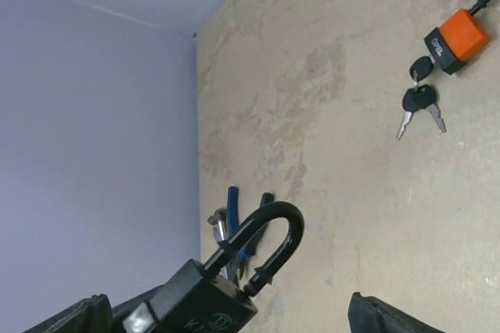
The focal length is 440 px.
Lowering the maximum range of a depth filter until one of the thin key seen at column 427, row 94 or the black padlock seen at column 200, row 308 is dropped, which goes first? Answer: the thin key
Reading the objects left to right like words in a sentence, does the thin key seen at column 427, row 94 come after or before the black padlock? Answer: after
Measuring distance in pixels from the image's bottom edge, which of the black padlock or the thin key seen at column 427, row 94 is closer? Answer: the black padlock
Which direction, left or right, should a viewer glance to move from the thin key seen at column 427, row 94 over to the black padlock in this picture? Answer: left
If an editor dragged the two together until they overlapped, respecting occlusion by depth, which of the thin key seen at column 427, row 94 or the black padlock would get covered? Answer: the thin key
